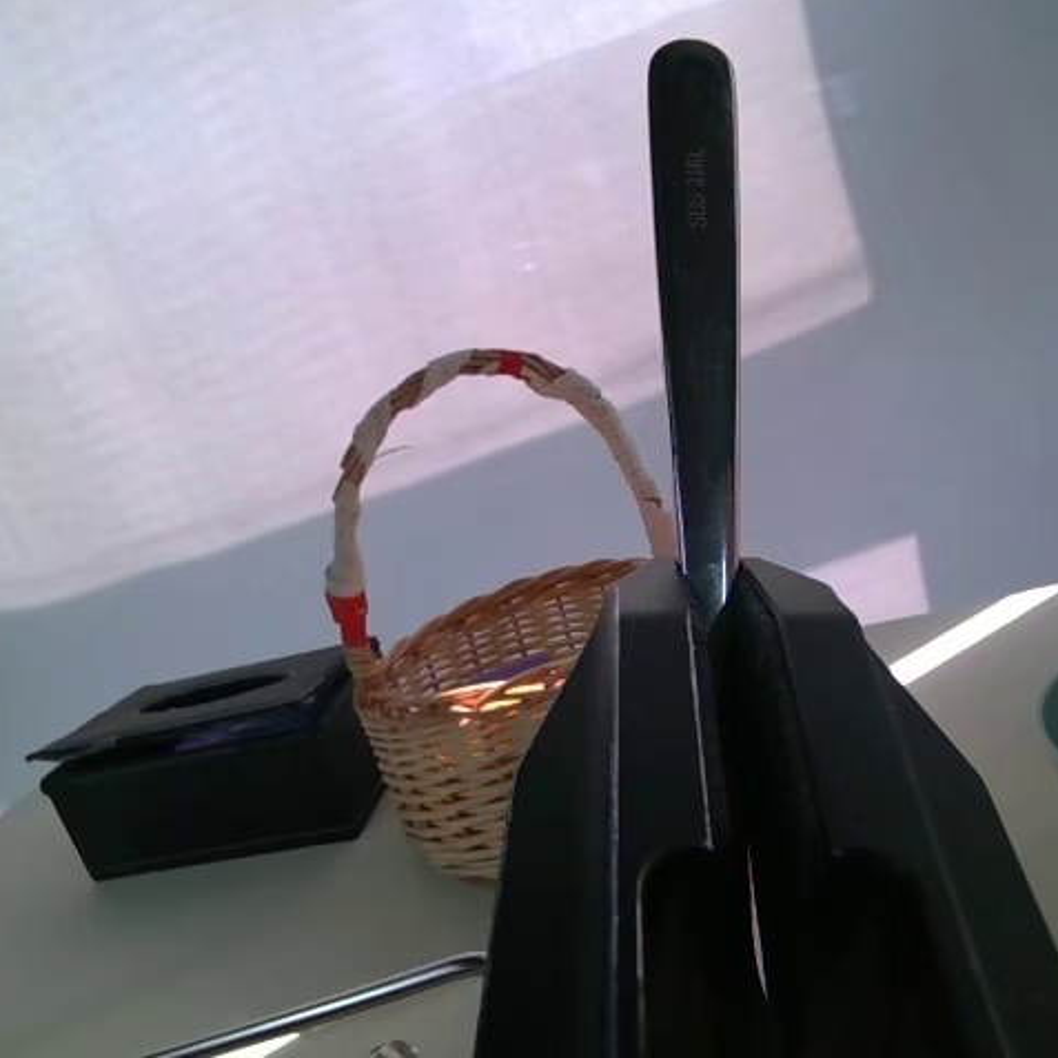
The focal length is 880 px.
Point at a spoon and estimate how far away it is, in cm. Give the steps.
Pixel: (697, 307)
Edges: (689, 40), (710, 621)
Size in pixels = sqrt((710 - 689)^2 + (621 - 40)^2) = 581 px
Actual size: about 5.7 cm
Distance = focal length * actual size / size in pixels = 880 * 5.7 / 581 = 8.6 cm
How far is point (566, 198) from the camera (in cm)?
73.7
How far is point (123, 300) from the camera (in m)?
0.81
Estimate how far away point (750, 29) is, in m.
0.69
